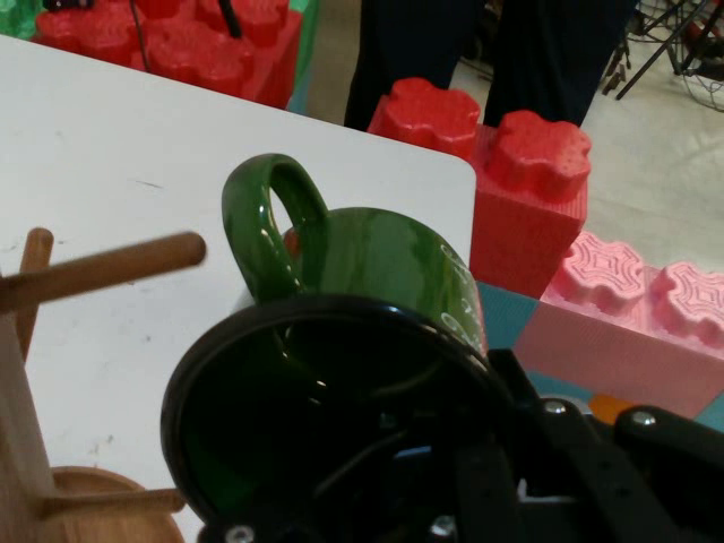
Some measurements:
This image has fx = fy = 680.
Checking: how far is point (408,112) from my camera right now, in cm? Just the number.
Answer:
85.0
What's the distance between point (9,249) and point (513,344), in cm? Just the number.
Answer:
71.6
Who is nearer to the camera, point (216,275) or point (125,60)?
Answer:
point (216,275)
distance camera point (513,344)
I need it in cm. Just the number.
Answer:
103.4
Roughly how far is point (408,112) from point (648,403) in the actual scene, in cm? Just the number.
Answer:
60.3
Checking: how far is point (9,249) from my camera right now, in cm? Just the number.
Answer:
54.3
